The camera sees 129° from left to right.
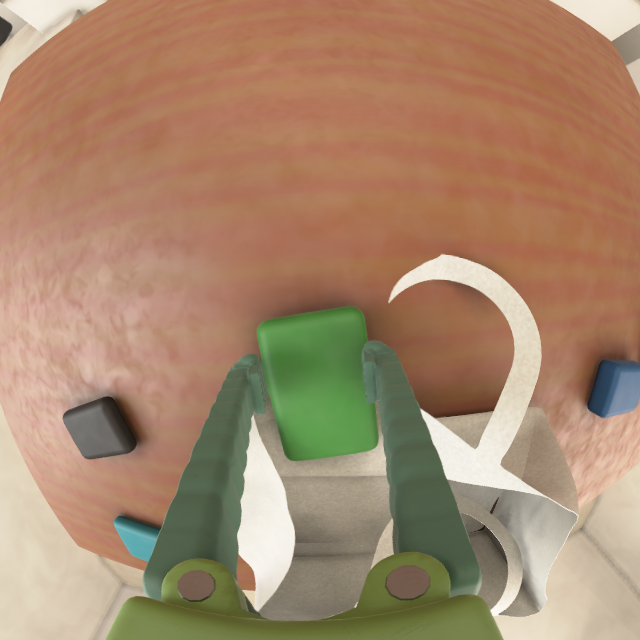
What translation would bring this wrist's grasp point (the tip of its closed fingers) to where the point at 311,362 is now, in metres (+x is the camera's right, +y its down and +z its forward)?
(-0.002, -0.006, 0.018)

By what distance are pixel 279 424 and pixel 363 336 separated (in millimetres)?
116

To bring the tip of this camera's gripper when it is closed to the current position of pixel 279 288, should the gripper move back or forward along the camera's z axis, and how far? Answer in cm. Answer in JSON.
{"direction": "forward", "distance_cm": 4.4}

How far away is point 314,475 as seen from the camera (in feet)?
0.99

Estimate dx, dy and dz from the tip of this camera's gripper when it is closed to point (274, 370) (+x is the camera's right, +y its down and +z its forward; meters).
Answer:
(-0.036, 0.002, 0.019)

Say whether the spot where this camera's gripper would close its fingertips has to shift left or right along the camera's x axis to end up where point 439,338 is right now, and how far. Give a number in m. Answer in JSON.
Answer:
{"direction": "right", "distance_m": 0.133}

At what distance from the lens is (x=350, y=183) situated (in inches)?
10.14

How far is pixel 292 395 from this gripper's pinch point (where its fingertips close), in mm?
40

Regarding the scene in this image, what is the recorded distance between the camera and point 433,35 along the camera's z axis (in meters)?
0.22

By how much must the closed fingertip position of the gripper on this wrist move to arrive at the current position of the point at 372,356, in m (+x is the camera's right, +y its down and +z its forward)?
(0.043, -0.017, -0.026)

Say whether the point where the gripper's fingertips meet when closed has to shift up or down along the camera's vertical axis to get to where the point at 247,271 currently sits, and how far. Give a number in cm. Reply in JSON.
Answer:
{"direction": "up", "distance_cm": 9.1}

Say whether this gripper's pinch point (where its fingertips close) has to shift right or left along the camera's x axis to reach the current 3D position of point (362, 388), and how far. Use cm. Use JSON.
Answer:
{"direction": "right", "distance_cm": 4.4}

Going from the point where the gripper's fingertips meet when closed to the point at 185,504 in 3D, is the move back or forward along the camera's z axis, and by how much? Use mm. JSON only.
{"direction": "back", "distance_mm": 160}

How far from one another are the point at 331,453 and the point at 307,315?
139 mm

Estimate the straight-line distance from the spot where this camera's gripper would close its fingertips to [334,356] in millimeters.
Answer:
28

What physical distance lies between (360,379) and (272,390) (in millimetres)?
81

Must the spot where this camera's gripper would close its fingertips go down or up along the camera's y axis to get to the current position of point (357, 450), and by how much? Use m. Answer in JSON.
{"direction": "down", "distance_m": 0.087}

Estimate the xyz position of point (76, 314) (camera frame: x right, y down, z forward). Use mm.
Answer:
(-316, -7, 273)

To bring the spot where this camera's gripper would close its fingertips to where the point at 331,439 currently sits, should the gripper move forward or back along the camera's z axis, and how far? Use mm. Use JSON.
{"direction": "forward", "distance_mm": 29}

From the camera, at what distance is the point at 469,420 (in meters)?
0.29
